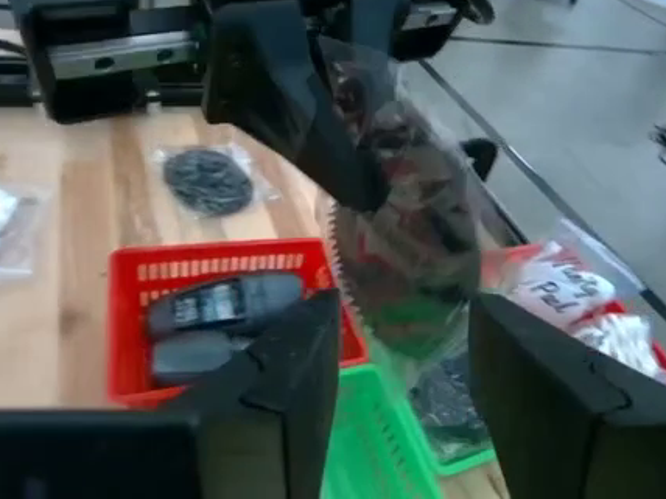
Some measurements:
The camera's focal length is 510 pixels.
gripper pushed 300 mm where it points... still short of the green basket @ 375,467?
no

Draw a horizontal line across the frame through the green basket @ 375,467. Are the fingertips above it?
Yes.

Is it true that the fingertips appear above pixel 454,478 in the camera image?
Yes.

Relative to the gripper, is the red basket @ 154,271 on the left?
yes

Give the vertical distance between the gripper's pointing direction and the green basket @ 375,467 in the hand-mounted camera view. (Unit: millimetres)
In the gripper frame, the vertical correction needed to align with the green basket @ 375,467 is 198 mm down.

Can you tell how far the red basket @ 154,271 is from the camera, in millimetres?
The distance between the lens and the red basket @ 154,271 is 352 mm.

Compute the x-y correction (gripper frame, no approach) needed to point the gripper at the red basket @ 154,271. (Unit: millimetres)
Aligning the claw with the red basket @ 154,271 in the end effector's frame takes 153 mm left and 101 mm down.

